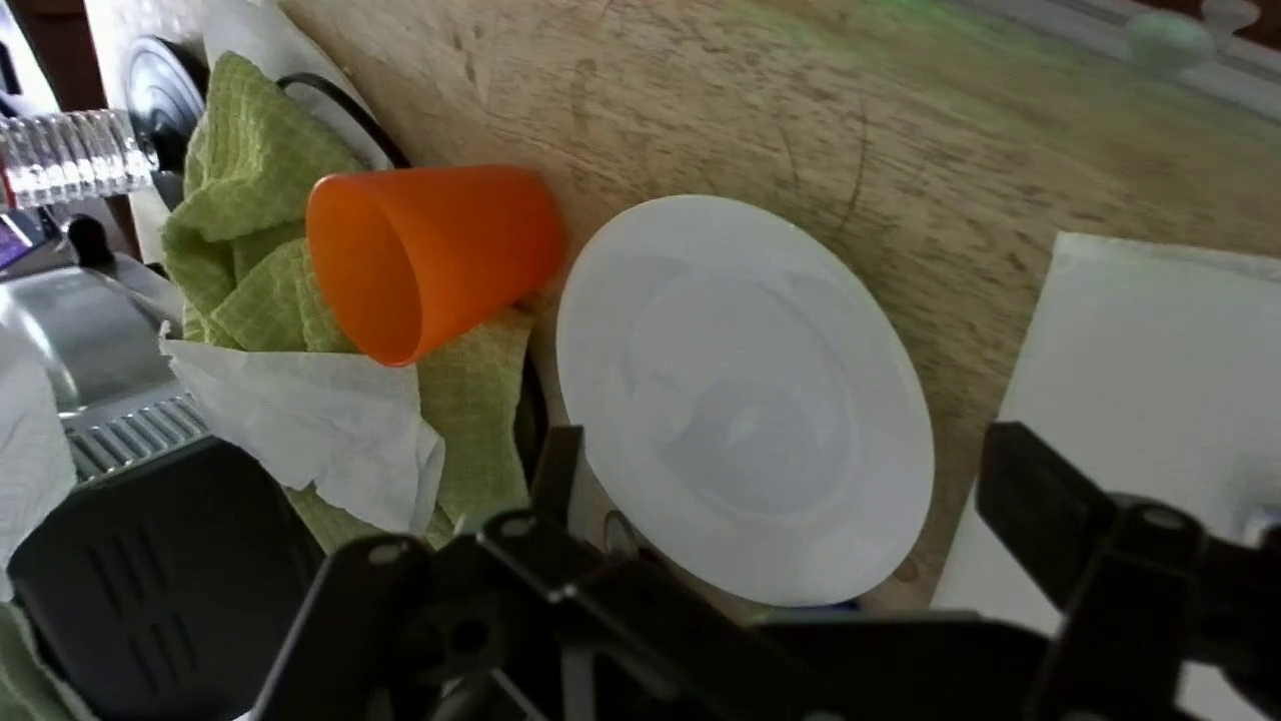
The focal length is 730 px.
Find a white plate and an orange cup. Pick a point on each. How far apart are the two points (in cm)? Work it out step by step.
White plate: at (741, 401), depth ≈ 28.7 cm
Orange cup: at (440, 254), depth ≈ 26.5 cm
Gap in the image plane ≈ 12.4 cm
Depth gap = 28.7 − 26.5 = 2.2 cm
Total distance = √(gap in the image plane² + depth gap²) = √(12.4² + 2.2²) = 12.6 cm
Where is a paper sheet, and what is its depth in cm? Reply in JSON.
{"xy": [1151, 381], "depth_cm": 19.8}
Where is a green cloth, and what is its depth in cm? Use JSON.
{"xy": [245, 170], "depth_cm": 38.9}
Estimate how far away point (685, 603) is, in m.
0.090
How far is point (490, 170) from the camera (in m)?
0.306
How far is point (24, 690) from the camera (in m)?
0.405
